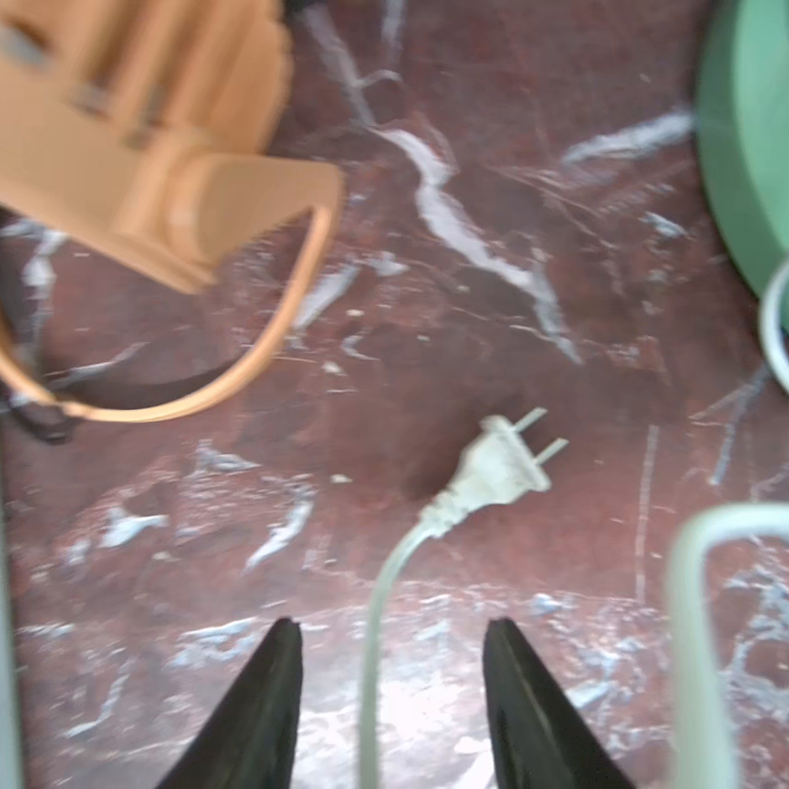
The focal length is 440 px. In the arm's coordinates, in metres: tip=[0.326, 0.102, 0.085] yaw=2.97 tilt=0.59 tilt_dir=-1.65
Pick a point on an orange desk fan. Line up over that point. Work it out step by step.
Orange desk fan: pixel (114, 135)
Going straight down, the gripper lands at: (406, 560)
Gap right in the image ~ -0.047 m
Gap up in the image ~ 0.088 m
Image right, in the arm's axes = (cos(yaw), sin(yaw)) = (cos(2.97), sin(2.97)) = (-0.985, 0.171)
Image up, in the arm's axes = (-sin(yaw), cos(yaw)) = (-0.171, -0.985)
Move = gap right * image right + gap up * image up = -0.047 * (-0.985, 0.171) + 0.088 * (-0.171, -0.985) = (0.031, -0.095) m
Target = tip + move = (0.326, 0.102) + (0.031, -0.095) = (0.357, 0.007) m
Length of the move = sqrt(0.031**2 + (-0.095)**2) = 0.100 m
Lined up already (within 0.02 m)? 0.100 >= 0.02, so no
